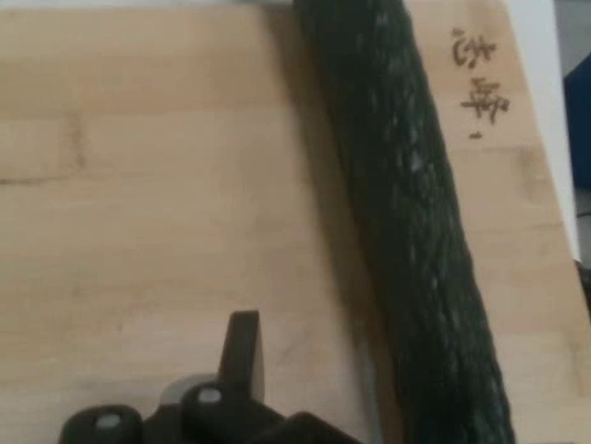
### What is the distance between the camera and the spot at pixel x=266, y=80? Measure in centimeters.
That's 28.6 centimeters.

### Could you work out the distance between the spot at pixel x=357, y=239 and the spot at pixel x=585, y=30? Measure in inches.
approx 41.9 inches

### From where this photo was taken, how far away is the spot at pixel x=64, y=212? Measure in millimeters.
I'd estimate 257 millimeters.

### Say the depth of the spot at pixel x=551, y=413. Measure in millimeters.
That's 266 millimeters.

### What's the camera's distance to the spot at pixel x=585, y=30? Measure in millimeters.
Maybe 1200 millimeters.

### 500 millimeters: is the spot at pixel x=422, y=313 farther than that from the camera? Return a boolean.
false

